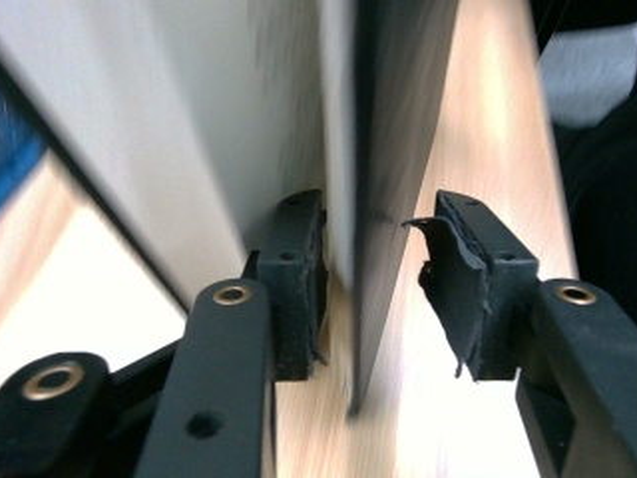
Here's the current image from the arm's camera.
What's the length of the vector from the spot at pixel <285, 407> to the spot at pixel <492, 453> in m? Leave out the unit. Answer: 0.07
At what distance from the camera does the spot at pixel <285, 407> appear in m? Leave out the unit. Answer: 0.14
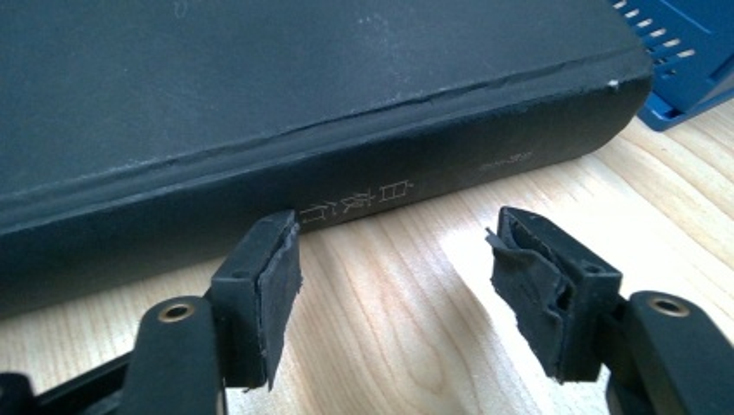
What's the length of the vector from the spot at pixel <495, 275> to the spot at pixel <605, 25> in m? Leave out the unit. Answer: 0.09
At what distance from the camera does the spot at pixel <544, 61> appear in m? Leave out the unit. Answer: 0.11
